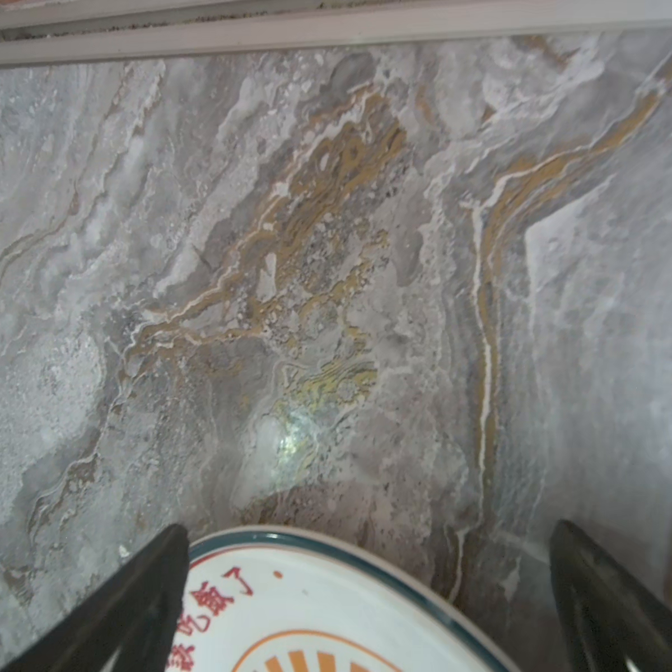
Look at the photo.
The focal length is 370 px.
tool tip to the plate at column 322, row 605, in tool frame
A rough figure will do.
Answer:
left: 1 centimeter, down: 3 centimeters and forward: 0 centimeters
